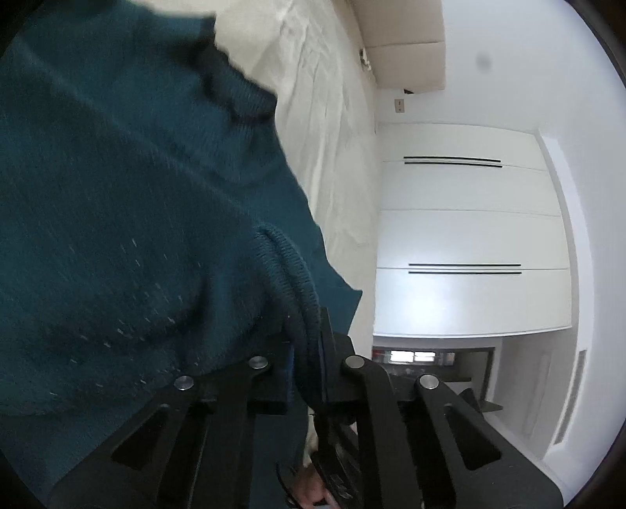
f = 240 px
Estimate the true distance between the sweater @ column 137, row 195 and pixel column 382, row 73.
1.932 metres
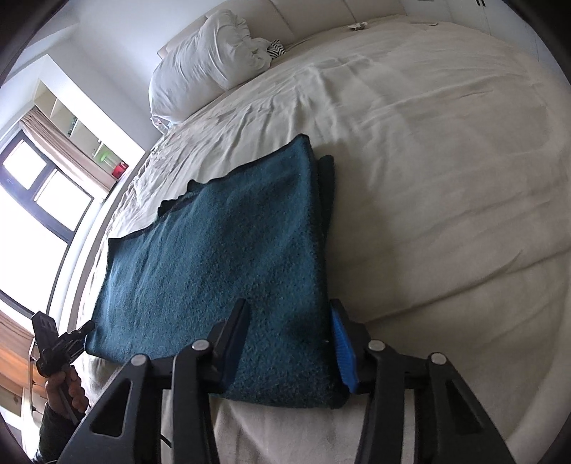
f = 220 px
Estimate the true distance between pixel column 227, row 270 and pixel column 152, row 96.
1.198 metres
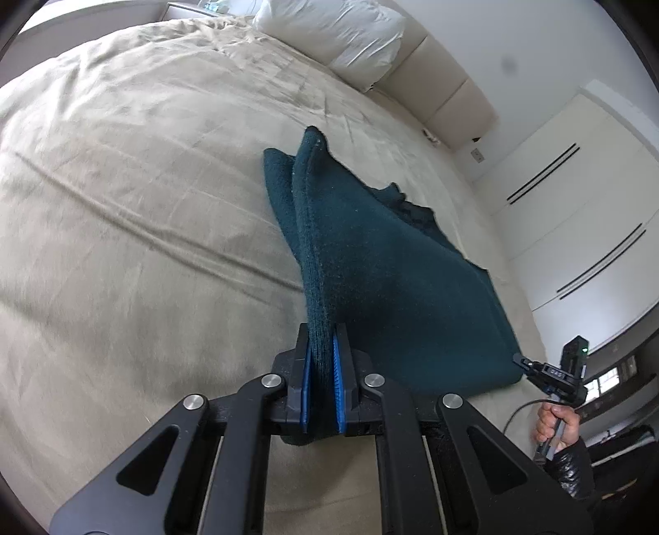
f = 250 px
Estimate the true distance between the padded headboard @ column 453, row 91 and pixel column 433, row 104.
0.206 metres
